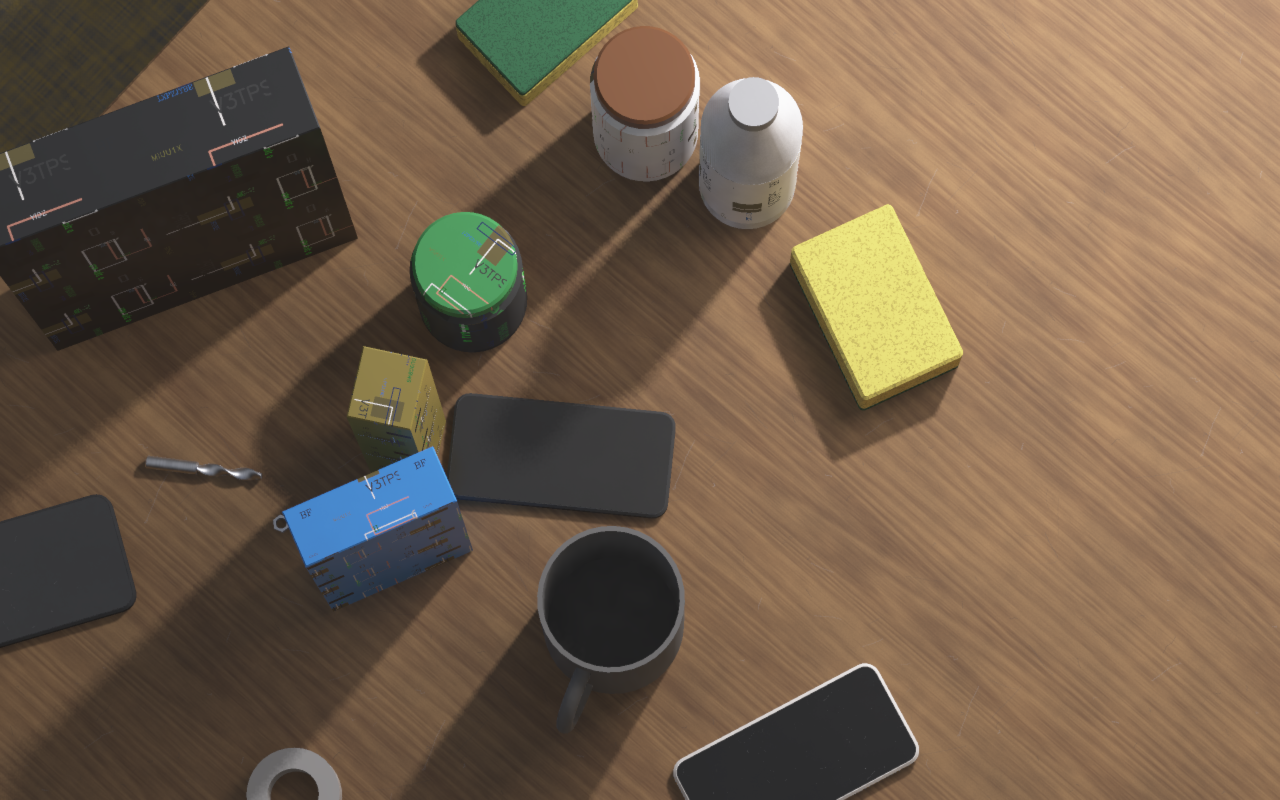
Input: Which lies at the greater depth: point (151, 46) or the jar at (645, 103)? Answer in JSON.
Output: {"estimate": "point (151, 46)"}
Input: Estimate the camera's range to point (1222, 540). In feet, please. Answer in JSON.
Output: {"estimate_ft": 8.0}
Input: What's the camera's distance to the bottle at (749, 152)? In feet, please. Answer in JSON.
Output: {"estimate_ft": 7.6}
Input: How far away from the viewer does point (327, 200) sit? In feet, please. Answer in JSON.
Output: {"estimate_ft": 7.7}
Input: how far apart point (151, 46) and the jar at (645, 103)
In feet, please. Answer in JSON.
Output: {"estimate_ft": 3.7}
